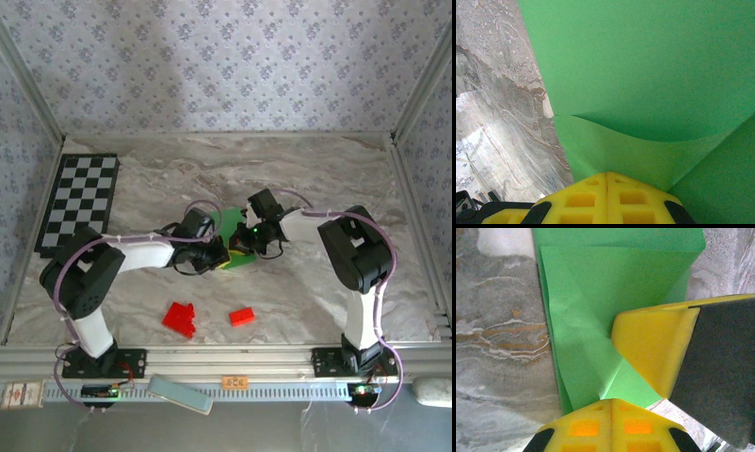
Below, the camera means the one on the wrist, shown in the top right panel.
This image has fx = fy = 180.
Identify the one closer to the camera: point (516, 148) or point (651, 140).

point (651, 140)

How long would a straight line from the paper seen at (652, 70) to point (496, 104) be in centimetres?

approximately 17.6 cm

Compute the depth of the paper seen at (652, 70) in camera coordinates. (in centimetres)

approximately 5.8 cm

Is point (496, 104) nearer the camera than point (626, 81), or is it the reverse?

point (626, 81)

Camera-to-point (690, 180) range in centimetres?

approximately 6.2 cm

